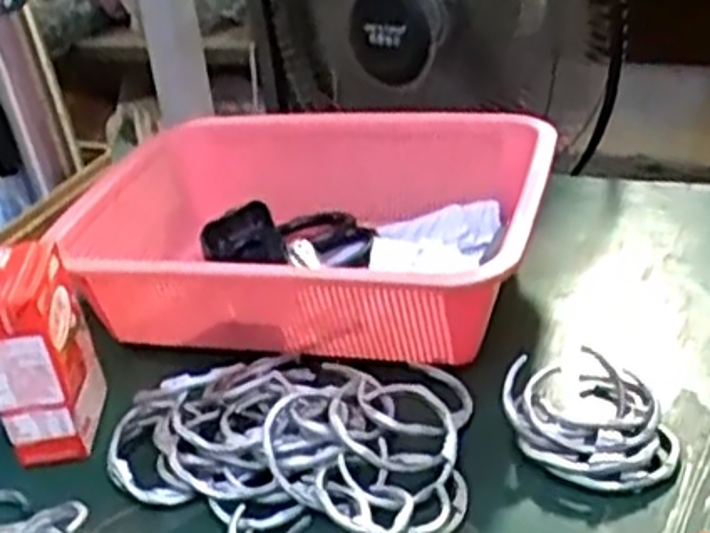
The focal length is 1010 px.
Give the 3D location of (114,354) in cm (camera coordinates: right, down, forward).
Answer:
(-15.3, 5.6, 64.0)

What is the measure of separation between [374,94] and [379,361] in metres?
0.40

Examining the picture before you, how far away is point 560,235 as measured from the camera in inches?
26.87

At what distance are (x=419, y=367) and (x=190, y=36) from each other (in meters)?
0.31

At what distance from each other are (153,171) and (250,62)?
118.6cm

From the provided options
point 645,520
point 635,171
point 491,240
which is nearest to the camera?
point 645,520

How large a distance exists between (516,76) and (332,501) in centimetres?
52.4

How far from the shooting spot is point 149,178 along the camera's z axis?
0.74 m

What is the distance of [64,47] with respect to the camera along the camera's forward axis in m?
2.03

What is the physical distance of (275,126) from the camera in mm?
720

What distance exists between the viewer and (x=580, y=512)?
19.07 inches

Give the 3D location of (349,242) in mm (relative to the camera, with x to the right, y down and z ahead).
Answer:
(-4, -17, 690)

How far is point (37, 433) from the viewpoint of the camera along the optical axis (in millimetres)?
549

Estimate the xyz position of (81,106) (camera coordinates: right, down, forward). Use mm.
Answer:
(-603, -352, 2211)

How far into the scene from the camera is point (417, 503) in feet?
1.59

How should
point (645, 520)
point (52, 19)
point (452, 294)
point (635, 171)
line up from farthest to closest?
1. point (635, 171)
2. point (52, 19)
3. point (452, 294)
4. point (645, 520)

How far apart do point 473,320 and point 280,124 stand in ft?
0.80

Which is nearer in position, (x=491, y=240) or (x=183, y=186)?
(x=491, y=240)

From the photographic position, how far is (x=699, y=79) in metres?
2.05

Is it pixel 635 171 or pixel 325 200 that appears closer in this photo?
pixel 325 200

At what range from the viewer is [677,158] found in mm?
2364

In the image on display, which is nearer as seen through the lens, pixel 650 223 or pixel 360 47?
pixel 650 223

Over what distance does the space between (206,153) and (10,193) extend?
0.503 feet
